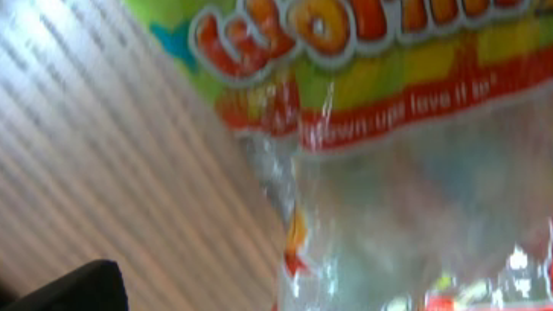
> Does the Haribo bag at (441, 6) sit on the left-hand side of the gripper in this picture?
No.
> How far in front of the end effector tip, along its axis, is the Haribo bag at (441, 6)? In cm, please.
1.6
